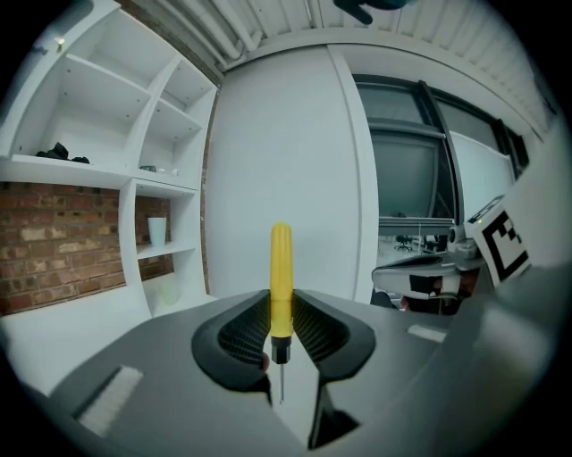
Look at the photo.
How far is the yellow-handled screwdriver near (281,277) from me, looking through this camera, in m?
~0.113 m

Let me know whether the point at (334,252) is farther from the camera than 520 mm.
yep

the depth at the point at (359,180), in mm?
~659 mm

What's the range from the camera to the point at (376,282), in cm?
~15.3 cm

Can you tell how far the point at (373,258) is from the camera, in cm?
~65.2 cm

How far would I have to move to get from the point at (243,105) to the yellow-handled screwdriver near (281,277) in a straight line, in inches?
~50.8 in

